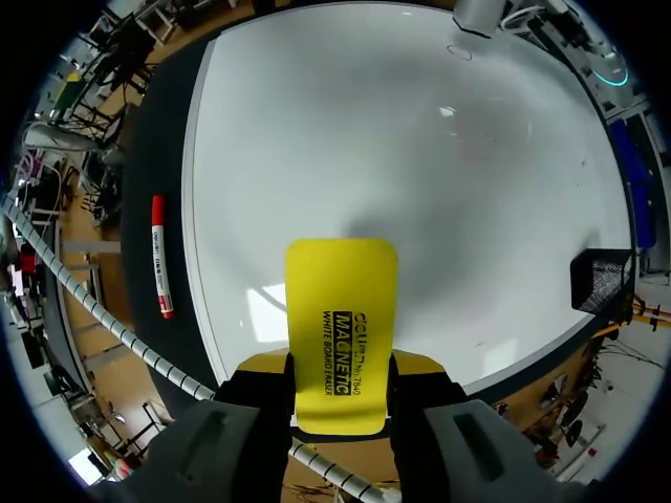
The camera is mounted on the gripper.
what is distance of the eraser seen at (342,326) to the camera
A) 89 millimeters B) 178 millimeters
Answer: A
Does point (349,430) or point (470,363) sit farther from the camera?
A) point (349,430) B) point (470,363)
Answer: B
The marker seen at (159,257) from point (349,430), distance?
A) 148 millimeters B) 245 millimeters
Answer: B
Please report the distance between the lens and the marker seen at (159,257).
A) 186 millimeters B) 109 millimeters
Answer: A
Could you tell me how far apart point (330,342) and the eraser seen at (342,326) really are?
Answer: 9 millimeters
